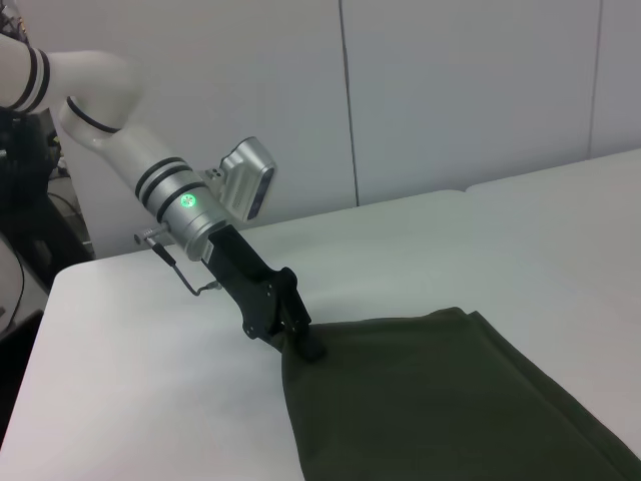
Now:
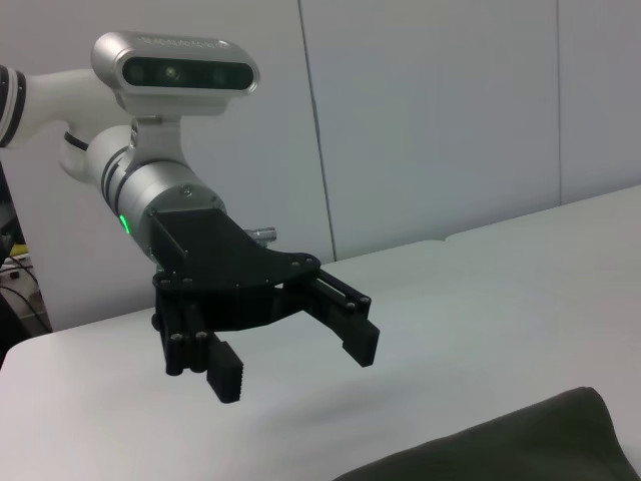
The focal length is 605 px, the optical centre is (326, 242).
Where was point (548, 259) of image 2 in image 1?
[560, 222]
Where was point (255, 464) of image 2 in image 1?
[262, 407]
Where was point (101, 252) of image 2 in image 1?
hidden
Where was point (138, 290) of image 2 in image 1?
hidden
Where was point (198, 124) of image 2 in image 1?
[230, 70]
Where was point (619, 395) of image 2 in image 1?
[591, 374]
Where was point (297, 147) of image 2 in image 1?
[326, 95]
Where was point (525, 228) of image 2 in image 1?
[546, 185]
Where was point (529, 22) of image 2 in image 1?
out of view
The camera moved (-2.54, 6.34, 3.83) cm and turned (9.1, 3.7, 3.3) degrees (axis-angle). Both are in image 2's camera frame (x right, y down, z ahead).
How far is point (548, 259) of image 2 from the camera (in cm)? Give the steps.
Match in image 1: (560, 222)
Lens distortion: small
With the camera's turn undone = (560, 222) rotated by (-9.1, -3.7, -3.3) degrees = (518, 306)
Shift in y = 306 - 259 = 47 px
Pixels from centre = 306 - 242 = 64 px
Depth = (focal length * move down - pixels from centre * move ahead) / shift = (605 * 6.34 - 64 * 3.83) / 47 = (3835.7 - 245.12) / 47 = 3590.58 / 47 = 76.4 cm
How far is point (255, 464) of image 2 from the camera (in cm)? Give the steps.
Match in image 1: (262, 407)
Lens distortion: small
With the camera's turn undone = (262, 407) rotated by (-9.1, -3.7, -3.3) degrees = (230, 523)
Shift in y = 523 - 464 = 59 px
Pixels from centre = 523 - 242 = 281 px
Depth = (focal length * move down - pixels from centre * move ahead) / shift = (605 * 6.34 - 281 * 3.83) / 59 = (3835.7 - 1076.23) / 59 = 2759.47 / 59 = 46.8 cm
